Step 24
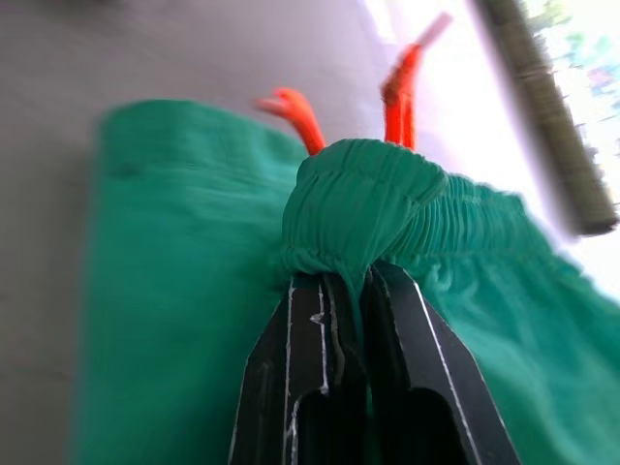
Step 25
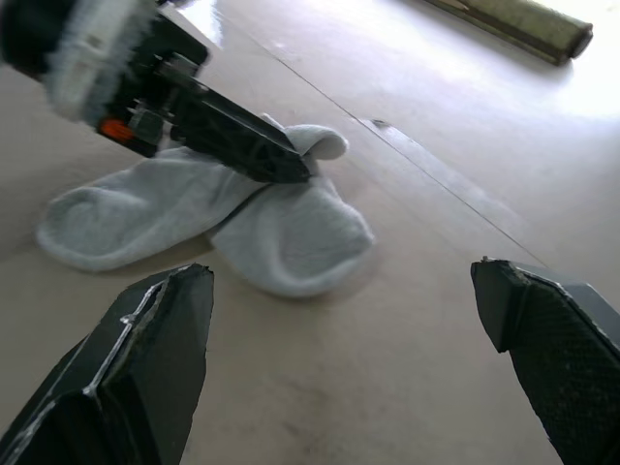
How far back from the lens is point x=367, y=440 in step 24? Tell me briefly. About 6.3 centimetres from the camera.
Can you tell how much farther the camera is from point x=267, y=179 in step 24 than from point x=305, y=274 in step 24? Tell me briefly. About 4.4 centimetres.
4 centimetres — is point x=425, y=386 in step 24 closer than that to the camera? no
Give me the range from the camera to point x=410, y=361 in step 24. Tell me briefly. Approximately 6.1 centimetres.
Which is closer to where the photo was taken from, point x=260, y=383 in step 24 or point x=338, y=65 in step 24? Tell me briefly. I'd say point x=260, y=383 in step 24.
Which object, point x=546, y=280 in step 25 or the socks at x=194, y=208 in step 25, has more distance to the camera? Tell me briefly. I think the socks at x=194, y=208 in step 25.
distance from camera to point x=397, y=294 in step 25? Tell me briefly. It's about 20.1 centimetres away.
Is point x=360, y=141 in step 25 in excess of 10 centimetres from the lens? yes
